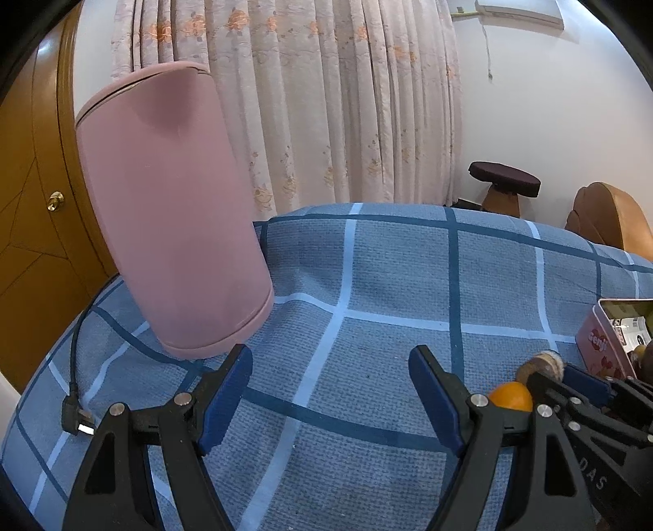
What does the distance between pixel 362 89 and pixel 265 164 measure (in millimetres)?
623

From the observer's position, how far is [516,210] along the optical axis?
60.49 inches

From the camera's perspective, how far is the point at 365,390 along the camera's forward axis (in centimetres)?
16.1

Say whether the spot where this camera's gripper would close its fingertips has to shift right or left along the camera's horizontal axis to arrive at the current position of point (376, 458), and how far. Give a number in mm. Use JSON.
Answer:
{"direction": "right", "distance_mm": 29}

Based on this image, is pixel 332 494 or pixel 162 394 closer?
pixel 332 494

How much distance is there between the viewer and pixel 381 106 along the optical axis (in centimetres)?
107.7

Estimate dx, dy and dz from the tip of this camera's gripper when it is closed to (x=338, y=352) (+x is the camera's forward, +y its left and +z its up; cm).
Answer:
(5.9, -0.8, -2.0)

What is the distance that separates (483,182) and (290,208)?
79.52 inches

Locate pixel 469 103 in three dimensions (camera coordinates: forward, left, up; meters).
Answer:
(1.619, -1.311, 1.659)

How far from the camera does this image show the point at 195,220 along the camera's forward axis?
5.86 inches

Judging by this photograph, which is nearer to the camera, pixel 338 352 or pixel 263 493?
pixel 263 493

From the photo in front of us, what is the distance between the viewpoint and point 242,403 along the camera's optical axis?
15.7 centimetres

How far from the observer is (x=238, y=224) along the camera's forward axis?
18.4 centimetres

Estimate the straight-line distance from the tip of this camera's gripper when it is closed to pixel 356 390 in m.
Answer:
0.05

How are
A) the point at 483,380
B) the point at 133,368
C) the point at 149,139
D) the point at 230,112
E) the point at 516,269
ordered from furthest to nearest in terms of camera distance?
the point at 230,112 > the point at 516,269 > the point at 133,368 > the point at 483,380 > the point at 149,139

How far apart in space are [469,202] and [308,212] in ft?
8.13

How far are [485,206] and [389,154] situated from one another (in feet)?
3.41

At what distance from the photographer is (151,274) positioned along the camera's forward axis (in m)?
0.15

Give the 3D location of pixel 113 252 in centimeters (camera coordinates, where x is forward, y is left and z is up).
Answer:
(14.1, 16.7, 2.3)

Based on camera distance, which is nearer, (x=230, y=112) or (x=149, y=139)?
(x=149, y=139)

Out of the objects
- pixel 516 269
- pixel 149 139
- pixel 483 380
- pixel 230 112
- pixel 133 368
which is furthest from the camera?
pixel 230 112

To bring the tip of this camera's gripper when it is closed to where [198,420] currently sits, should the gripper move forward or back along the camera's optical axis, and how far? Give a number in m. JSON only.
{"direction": "back", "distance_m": 0.068}

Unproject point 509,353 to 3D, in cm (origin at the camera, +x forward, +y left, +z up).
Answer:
(16.4, -15.1, -6.0)

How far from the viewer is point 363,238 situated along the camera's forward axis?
244 mm

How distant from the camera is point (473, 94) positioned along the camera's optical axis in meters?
1.54

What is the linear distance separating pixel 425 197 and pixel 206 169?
6.468ft

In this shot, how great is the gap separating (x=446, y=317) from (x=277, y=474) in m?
0.18
